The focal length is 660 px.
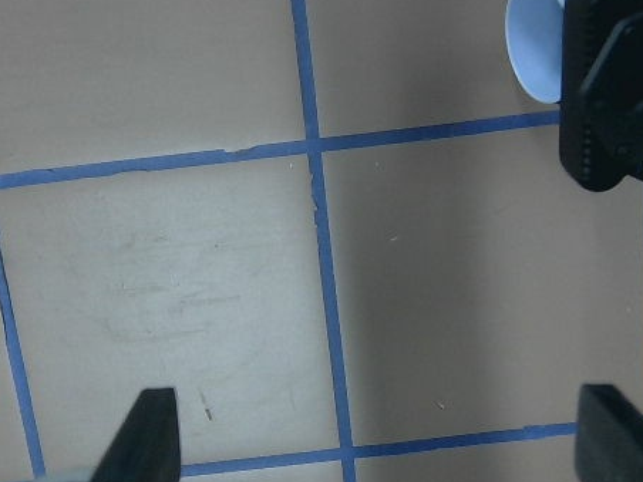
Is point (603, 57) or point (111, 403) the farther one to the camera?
point (111, 403)

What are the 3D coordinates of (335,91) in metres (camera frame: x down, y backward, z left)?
(-0.107, -0.469, -0.010)

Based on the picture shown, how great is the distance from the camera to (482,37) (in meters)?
0.47

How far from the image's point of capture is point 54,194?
0.47 meters

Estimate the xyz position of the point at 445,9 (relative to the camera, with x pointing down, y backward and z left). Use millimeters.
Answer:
(-164, -465, -88)

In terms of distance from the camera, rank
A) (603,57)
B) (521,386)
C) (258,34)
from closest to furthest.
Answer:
(603,57)
(258,34)
(521,386)

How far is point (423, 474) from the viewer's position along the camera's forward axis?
0.50 m

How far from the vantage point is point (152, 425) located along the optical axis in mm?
123

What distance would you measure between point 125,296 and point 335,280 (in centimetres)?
15.4

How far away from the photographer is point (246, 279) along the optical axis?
0.48 m

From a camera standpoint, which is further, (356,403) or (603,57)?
(356,403)

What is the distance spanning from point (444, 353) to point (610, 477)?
1.216 ft

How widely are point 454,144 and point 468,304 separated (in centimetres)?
11.8

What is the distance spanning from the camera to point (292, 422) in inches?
19.49

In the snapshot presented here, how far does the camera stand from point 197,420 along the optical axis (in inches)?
19.47

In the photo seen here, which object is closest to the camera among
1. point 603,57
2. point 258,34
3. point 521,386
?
point 603,57

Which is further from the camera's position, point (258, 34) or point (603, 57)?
point (258, 34)

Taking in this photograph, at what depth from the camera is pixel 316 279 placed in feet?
1.58

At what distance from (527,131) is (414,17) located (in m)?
0.11

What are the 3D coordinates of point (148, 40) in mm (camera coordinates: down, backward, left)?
(-141, -462, 121)

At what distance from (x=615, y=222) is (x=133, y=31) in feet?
1.22

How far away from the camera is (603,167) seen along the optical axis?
0.966 ft

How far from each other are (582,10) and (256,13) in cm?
23.1
